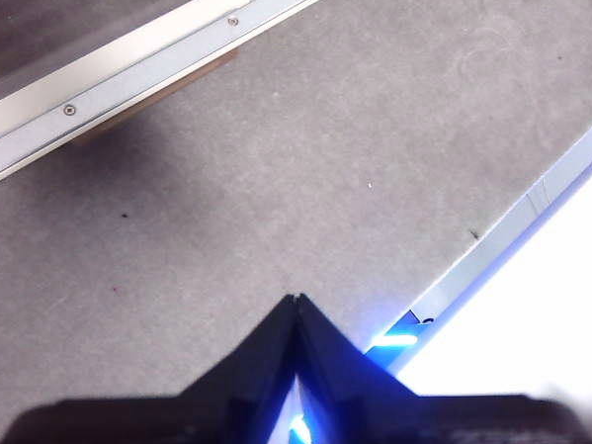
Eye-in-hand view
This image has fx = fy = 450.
[request] Camera distance of pixel (479, 101)? In centimeters, please. Leave out the unit.
[reply] 40.1
[request] Is the gap between the camera and pixel (506, 314) smaller than 50 cm? True or false?
[reply] True.
[request] Is pixel (470, 180) set back farther from the camera than pixel (244, 279)? True or false?
[reply] True.
[request] Depth estimate for pixel (436, 377), please. In centimeters, please. Leave out the unit.
[reply] 35.2
[request] Farther one, pixel (449, 88) or pixel (74, 271)?
[reply] pixel (449, 88)
[request] how far away is pixel (470, 180) from pixel (506, 314)
In centimeters, please. Leave out the unit.
[reply] 11.6
